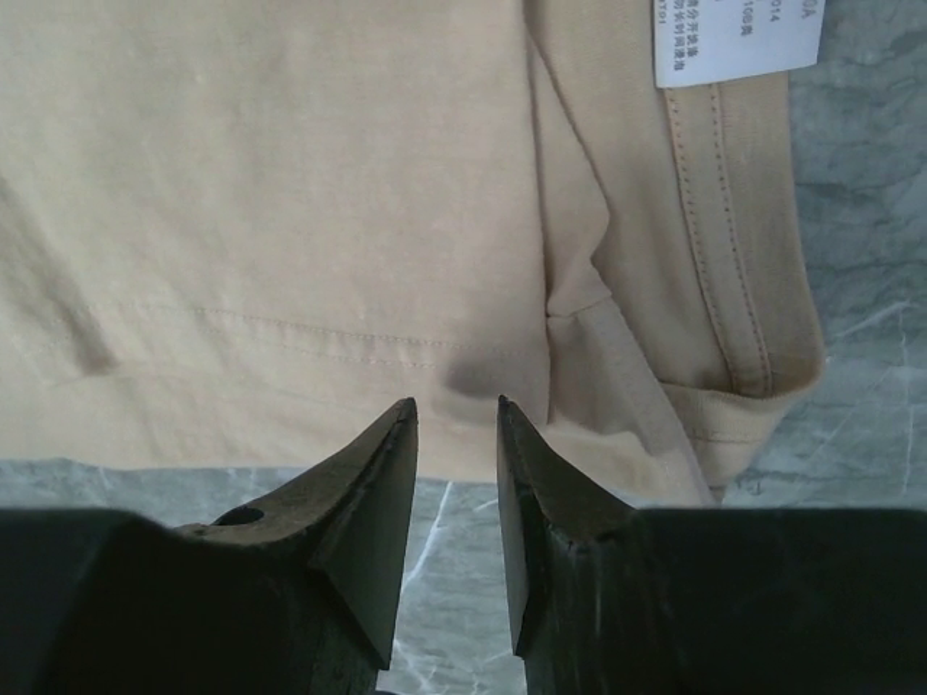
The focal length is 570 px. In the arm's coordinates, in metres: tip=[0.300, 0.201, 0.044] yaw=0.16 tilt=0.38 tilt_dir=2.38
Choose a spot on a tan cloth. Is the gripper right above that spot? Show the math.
Tan cloth: at (291, 216)
Going straight down, the gripper lands at: (473, 371)
Error right in the picture ≈ -0.052 m
Error up in the picture ≈ 0.041 m
Picture right, in the arm's axes = (cos(yaw), sin(yaw)) = (cos(0.16), sin(0.16)) = (0.987, 0.159)
Picture up, in the arm's axes = (-sin(yaw), cos(yaw)) = (-0.159, 0.987)
Move = error right × picture right + error up × picture up = -0.052 × (0.987, 0.159) + 0.041 × (-0.159, 0.987) = (-0.058, 0.032) m
Goal = tip + move = (0.300, 0.201) + (-0.058, 0.032) = (0.242, 0.233) m
Distance to move = √((-0.058)² + 0.032²) = 0.066 m
Lined up (within 0.02 m)? 0.066 ≥ 0.02, so no
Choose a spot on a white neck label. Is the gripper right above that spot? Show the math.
White neck label: at (706, 39)
Going straight down, the gripper lands at: (473, 371)
Error right in the picture ≈ 0.047 m
Error up in the picture ≈ 0.086 m
Picture right, in the arm's axes = (cos(yaw), sin(yaw)) = (cos(0.16), sin(0.16)) = (0.987, 0.159)
Picture up, in the arm's axes = (-sin(yaw), cos(yaw)) = (-0.159, 0.987)
Move = error right × picture right + error up × picture up = 0.047 × (0.987, 0.159) + 0.086 × (-0.159, 0.987) = (0.033, 0.092) m
Goal = tip + move = (0.300, 0.201) + (0.033, 0.092) = (0.333, 0.293) m
Distance to move = √(0.033² + 0.092²) = 0.098 m
Lined up (within 0.02 m)? 0.098 ≥ 0.02, so no
